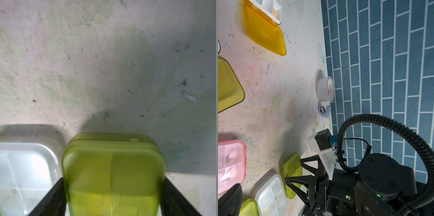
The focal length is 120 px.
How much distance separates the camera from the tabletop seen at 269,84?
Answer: ~26cm
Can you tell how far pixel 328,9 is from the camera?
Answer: ~61cm
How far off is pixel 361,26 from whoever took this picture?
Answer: ~58cm
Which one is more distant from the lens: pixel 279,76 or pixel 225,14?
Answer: pixel 279,76
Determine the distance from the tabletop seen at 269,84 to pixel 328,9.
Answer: ~53cm
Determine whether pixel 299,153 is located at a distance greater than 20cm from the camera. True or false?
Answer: true
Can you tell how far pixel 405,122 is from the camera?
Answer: ~61cm
